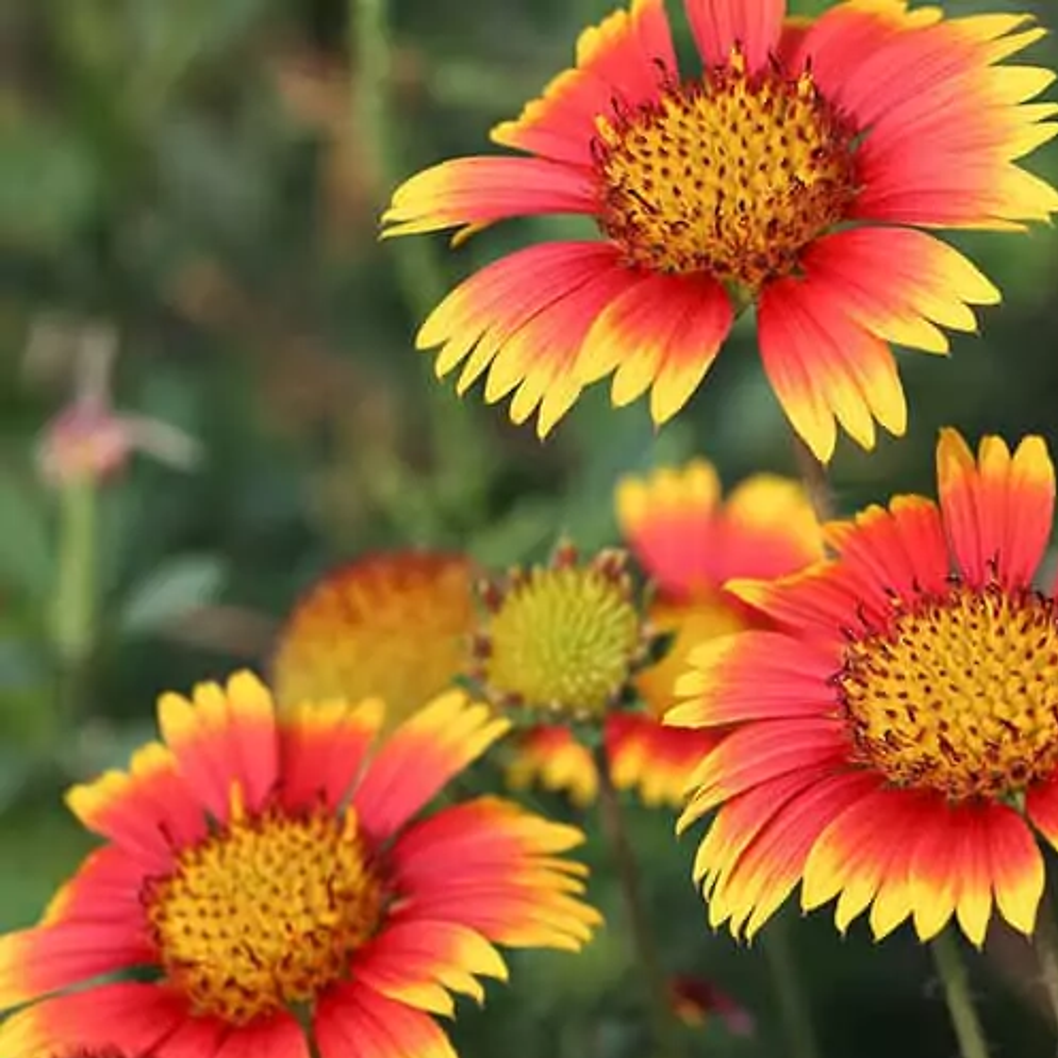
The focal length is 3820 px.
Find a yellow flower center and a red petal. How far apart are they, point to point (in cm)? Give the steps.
Yellow flower center: at (971, 692), depth ≈ 38.4 cm
Red petal: at (995, 507), depth ≈ 40.5 cm
Offset in the image plane ≈ 2.0 cm
Depth offset = 40.5 - 38.4 = 2.1 cm
Straight-line distance = √(offset in the image plane² + depth offset²) = √(2.0² + 2.1²) = 2.9 cm
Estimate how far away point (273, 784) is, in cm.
42.9
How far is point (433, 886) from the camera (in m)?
0.414
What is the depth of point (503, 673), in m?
0.429
